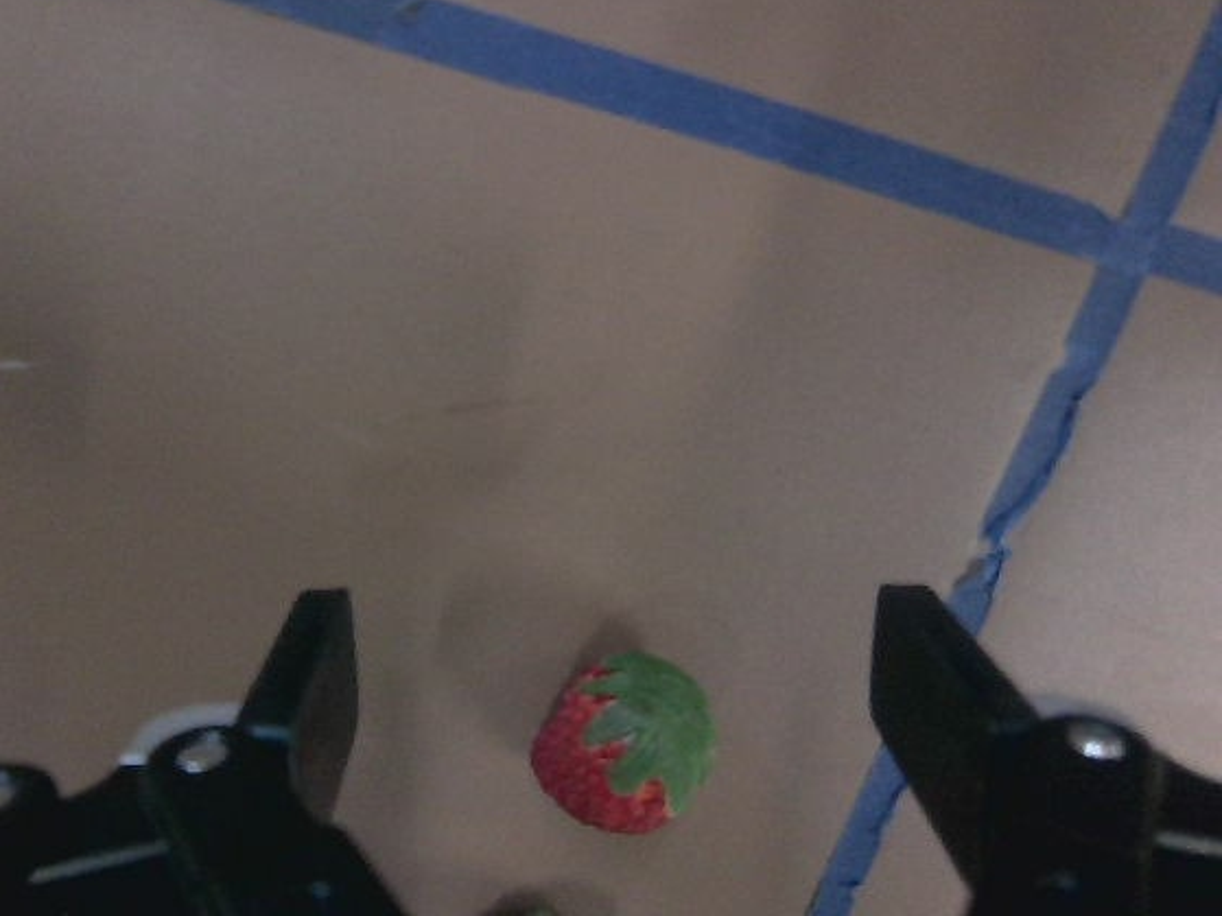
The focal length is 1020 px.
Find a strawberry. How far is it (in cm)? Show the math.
Position in the image: (621, 750)
Edge pixels: (578, 819), (677, 670)
Size in the image = sqrt((677 - 578)**2 + (819 - 670)**2) = 179 px
True size ~ 3.2 cm
Depth = focal length * true size / size in the image = 1020 * 3.2 / 179 = 18.2 cm
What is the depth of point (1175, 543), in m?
0.21
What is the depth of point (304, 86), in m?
0.17
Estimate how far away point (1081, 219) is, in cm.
18.6
